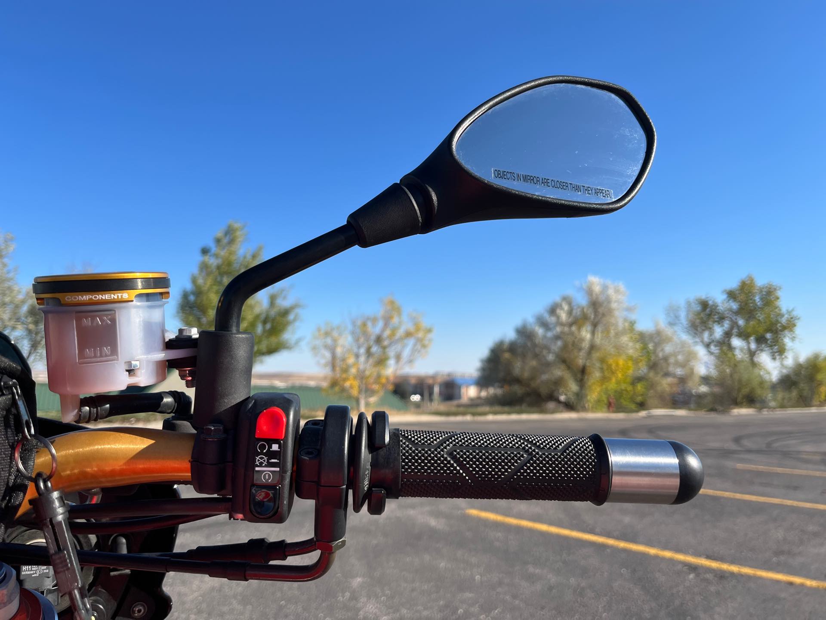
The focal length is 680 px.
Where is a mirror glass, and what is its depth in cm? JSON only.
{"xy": [557, 143], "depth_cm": 38.2}
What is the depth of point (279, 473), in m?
0.311
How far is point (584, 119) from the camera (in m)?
0.400
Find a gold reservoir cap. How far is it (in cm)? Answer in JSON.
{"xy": [101, 288], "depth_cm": 33.5}
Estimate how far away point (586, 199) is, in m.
0.382
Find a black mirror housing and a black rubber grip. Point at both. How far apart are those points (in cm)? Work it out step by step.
Black mirror housing: at (476, 193), depth ≈ 34.4 cm
Black rubber grip: at (503, 465), depth ≈ 36.4 cm
Difference across the image ≈ 14.3 cm
Depth difference = 36.4 - 34.4 = 2.0 cm
Straight-line distance = sqrt(difference across the image^2 + depth difference^2) = sqrt(14.3^2 + 2.0^2) = 14.4 cm
